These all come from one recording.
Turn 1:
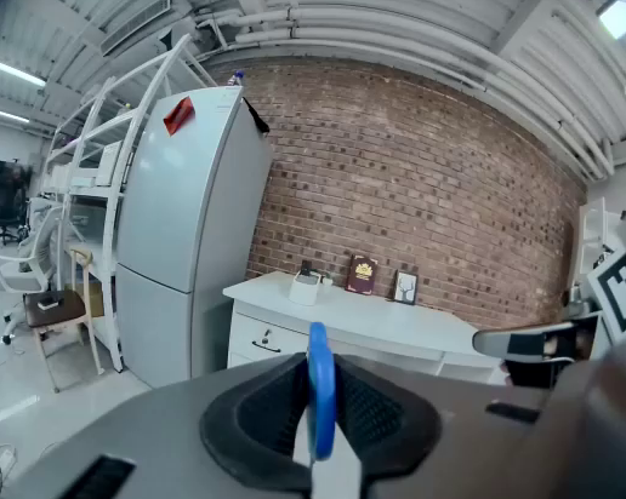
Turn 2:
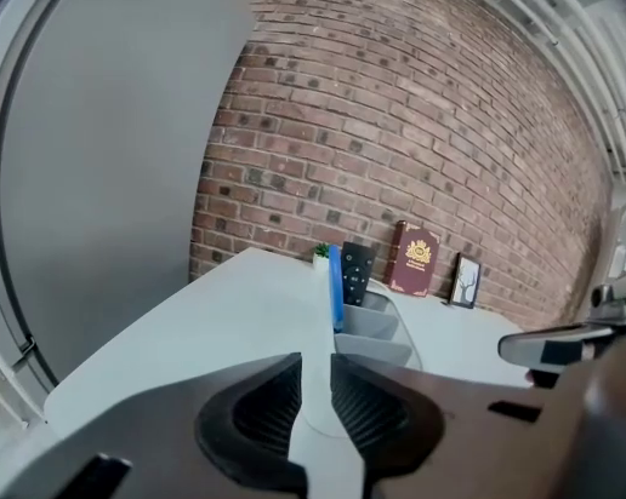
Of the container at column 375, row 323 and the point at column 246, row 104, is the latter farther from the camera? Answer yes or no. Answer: Yes.
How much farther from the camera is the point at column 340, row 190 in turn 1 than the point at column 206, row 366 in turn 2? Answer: 1003 mm.
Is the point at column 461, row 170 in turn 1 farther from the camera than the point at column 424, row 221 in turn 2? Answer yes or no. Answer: Yes.
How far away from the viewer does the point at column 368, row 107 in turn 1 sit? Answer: ~1142 mm.
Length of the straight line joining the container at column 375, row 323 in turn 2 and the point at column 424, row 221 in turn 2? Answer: ~552 mm.
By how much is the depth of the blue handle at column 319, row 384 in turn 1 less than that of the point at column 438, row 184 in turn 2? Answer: 487 mm.
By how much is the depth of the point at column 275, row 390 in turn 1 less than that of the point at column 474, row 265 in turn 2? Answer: 546 mm.
